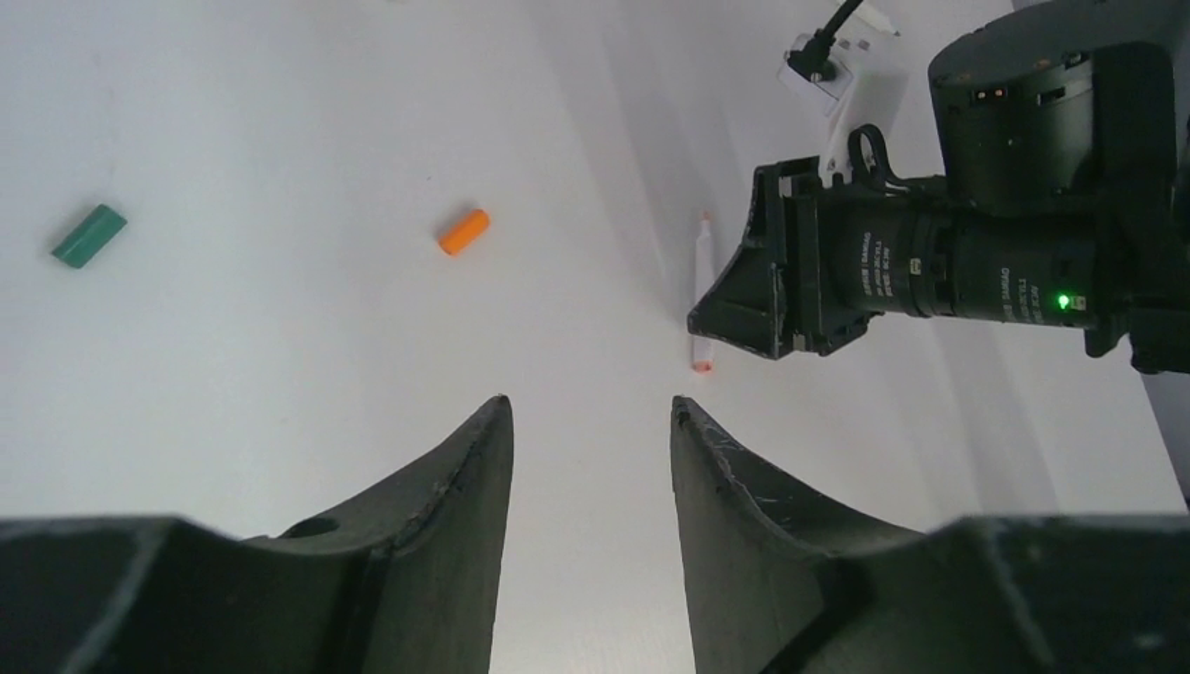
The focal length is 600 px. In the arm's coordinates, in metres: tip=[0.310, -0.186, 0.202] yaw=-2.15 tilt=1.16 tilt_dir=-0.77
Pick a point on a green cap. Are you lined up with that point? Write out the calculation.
Green cap: pixel (89, 235)
Where the gripper would land, going straight down: (452, 452)
Offset right in the image ≈ -0.169 m
Offset up in the image ≈ 0.095 m
Image right, in the arm's axes = (cos(yaw), sin(yaw)) = (cos(-2.15), sin(-2.15)) = (-0.547, -0.837)
Image up, in the arm's axes = (-sin(yaw), cos(yaw)) = (0.837, -0.547)
Move = offset right · image right + offset up · image up = -0.169 · (-0.547, -0.837) + 0.095 · (0.837, -0.547) = (0.172, 0.089) m
Target = tip + move = (0.310, -0.186) + (0.172, 0.089) = (0.482, -0.097) m
Distance to move = √(0.172² + 0.089²) = 0.194 m
Lined up (within 0.02 m)? 0.194 ≥ 0.02, so no
